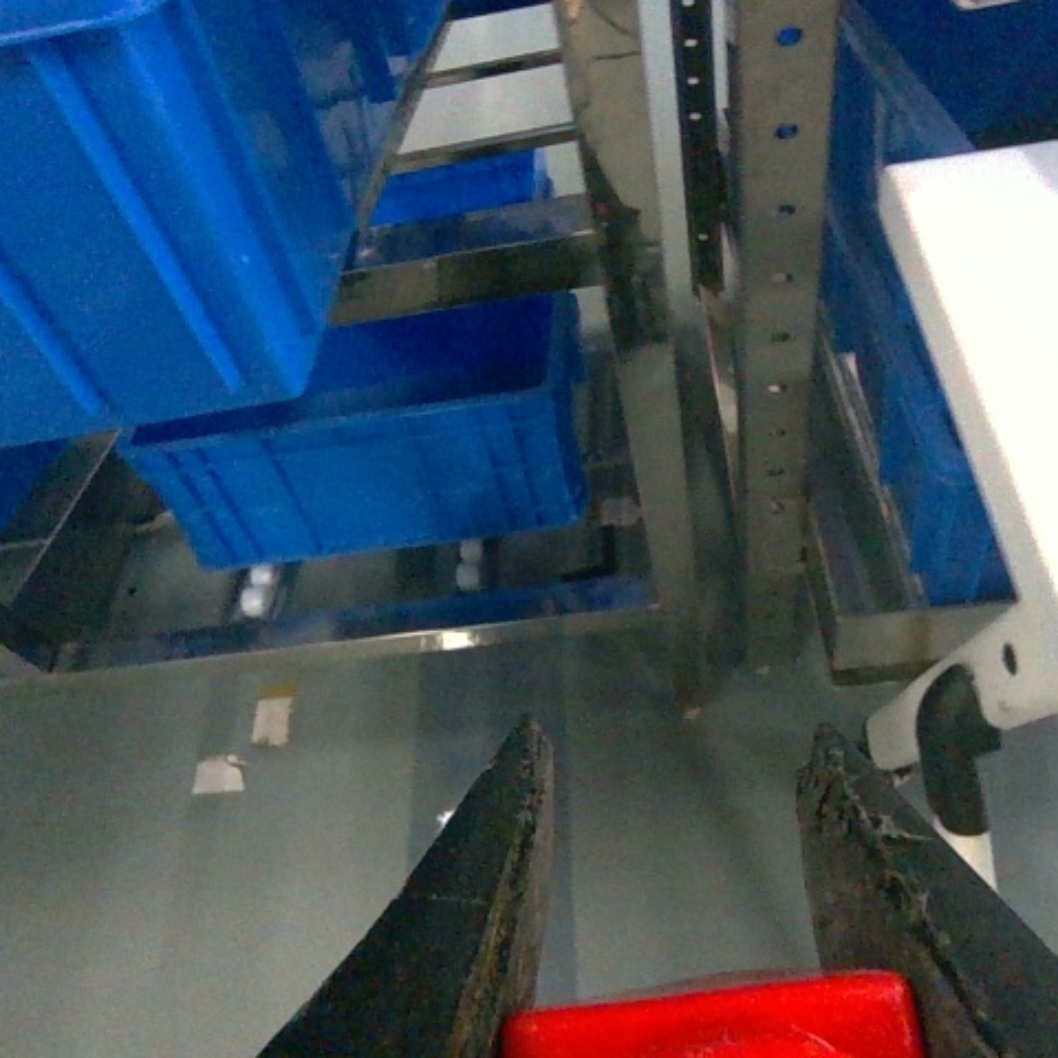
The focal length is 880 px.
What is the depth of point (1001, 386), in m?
0.32
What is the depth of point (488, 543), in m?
1.13
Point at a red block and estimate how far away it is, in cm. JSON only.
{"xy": [710, 1023], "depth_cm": 6.5}
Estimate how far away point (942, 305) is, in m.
0.35
